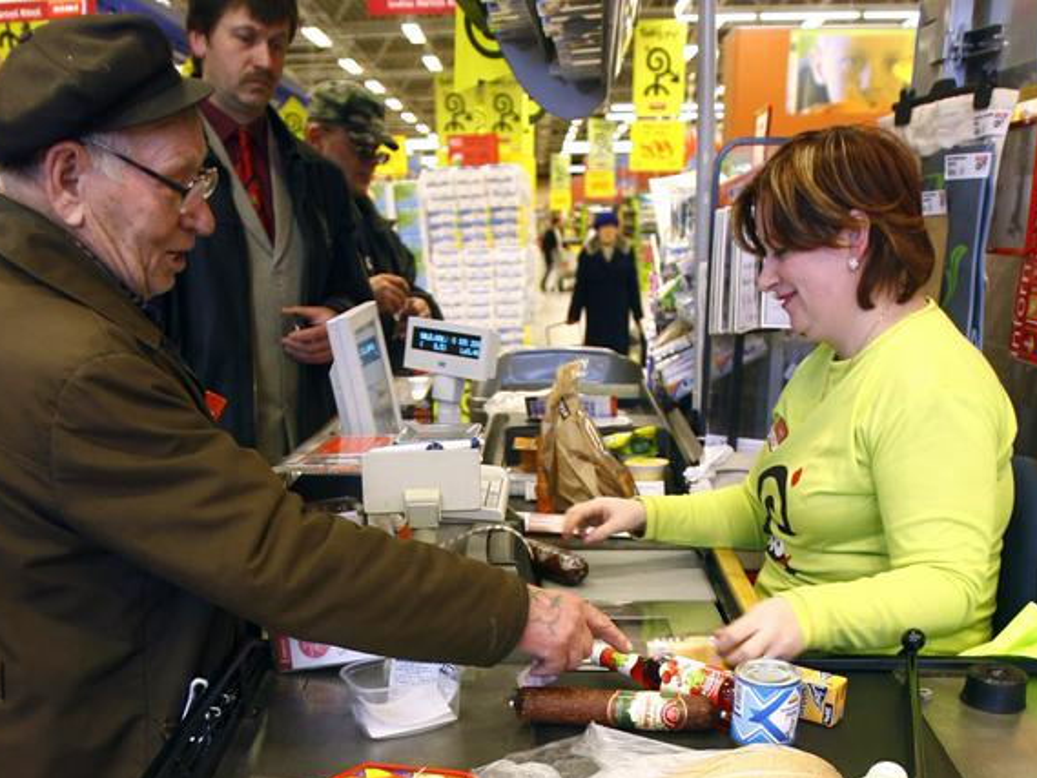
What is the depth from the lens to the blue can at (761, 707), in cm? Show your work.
Opposite edges: (765, 659), (765, 744)
Actual size parallel to the image plane ≈ 10.6 cm
Size in the image = 744 − 659 = 85 px
Focal length ≈ 870 px
Depth = focal length × actual size / size in the image = 870 × 10.6 / 85 = 108.5 cm
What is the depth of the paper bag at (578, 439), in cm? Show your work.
Opposite edges: (566, 363), (627, 498)
Actual size parallel to the image plane ≈ 37.6 cm
Size in the image = √((627 − 566)² + (498 − 363)²) = 148 px
Depth = focal length × actual size / size in the image = 870 × 37.6 / 148 = 221.0 cm
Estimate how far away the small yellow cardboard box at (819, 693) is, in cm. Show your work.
Opposite edges: (823, 671), (823, 726)
Actual size parallel to the image plane ≈ 7.4 cm
Size in the image = 726 − 671 = 55 px
Depth = focal length × actual size / size in the image = 870 × 7.4 / 55 = 117.1 cm
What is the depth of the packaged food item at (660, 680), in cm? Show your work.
Opposite edges: (592, 653), (733, 691)
Actual size parallel to the image plane ≈ 20.5 cm
Size in the image = √((733 − 592)² + (691 − 653)²) = 146 px
Depth = focal length × actual size / size in the image = 870 × 20.5 / 146 = 122.2 cm
